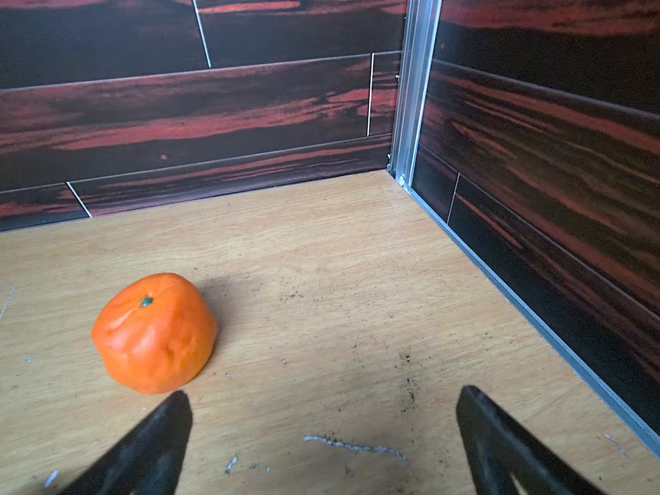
the surface at 484,291 or the surface at 606,108 nearer to camera
Tell me briefly.
The surface at 606,108 is nearer.
The surface at 272,239 or the surface at 313,434: which one is farther away from the camera? Tell me briefly.
The surface at 272,239 is deeper.
Could you estimate how far the surface at 311,300 is from the camera? Tell me briefly.
Roughly 26.7 cm from the viewpoint.
Is the surface at 47,429 less than 10 cm away from where the picture was taken? (Y/N)
N.
how far between the surface at 606,108 and the surface at 272,239
Tell me briefly.
My estimate is 31.6 cm.
Measure the surface at 311,300 to the surface at 47,429, straight line. Tell me briefly.
About 20.9 cm.
